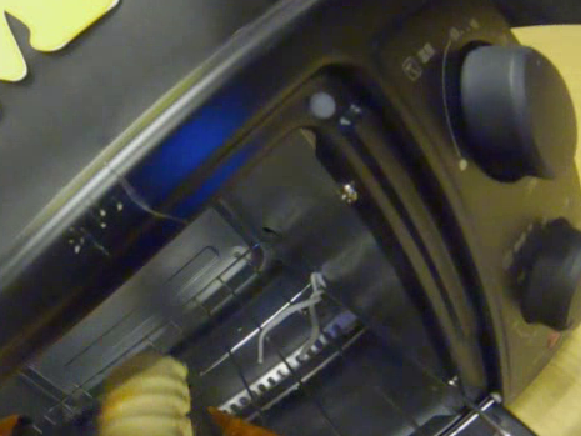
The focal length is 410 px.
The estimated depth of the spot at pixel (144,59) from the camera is 45 cm.
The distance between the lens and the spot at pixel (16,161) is 40 cm.
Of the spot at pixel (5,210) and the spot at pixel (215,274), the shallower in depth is the spot at pixel (215,274).
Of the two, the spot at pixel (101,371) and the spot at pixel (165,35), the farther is the spot at pixel (165,35).
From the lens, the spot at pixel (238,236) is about 27 cm away.
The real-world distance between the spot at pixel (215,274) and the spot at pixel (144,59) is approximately 34 cm.
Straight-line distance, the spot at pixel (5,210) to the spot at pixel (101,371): 29 cm.
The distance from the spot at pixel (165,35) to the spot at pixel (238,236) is 35 cm.
